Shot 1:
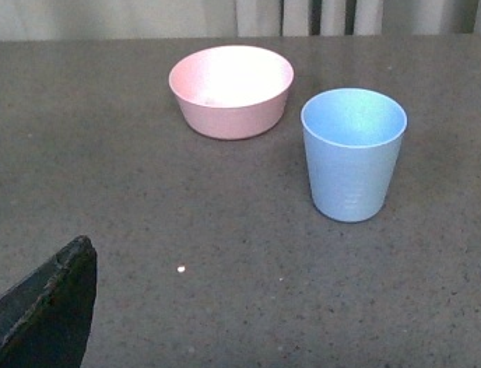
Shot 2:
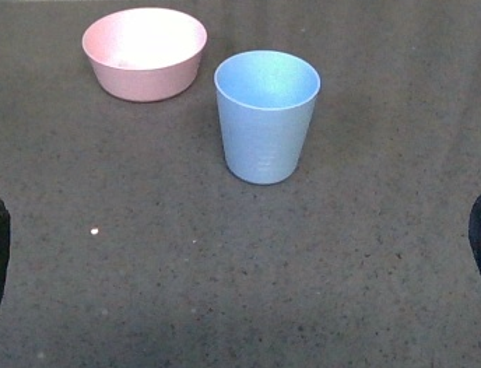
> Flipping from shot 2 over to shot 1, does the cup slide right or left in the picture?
right
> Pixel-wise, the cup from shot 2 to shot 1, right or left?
right
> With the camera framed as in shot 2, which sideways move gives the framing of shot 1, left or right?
left
